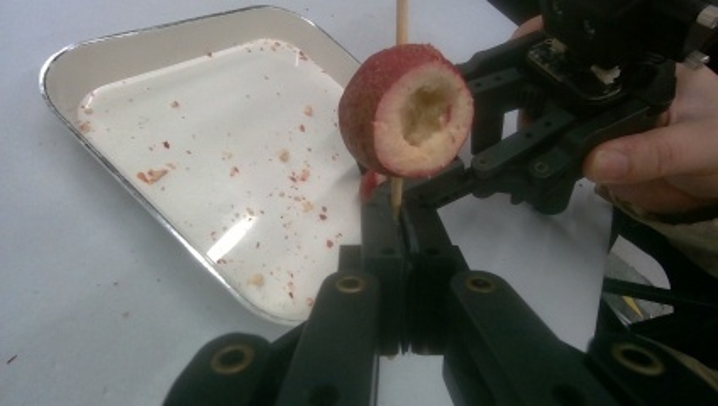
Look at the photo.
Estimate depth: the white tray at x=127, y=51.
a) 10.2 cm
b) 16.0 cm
b
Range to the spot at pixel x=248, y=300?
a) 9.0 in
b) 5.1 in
b
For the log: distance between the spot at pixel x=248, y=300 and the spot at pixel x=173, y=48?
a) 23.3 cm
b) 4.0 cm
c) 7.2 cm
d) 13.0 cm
d
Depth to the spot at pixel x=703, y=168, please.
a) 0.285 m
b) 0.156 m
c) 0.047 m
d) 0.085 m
b
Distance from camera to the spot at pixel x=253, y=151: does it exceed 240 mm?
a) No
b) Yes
a
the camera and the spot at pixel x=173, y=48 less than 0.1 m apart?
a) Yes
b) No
b
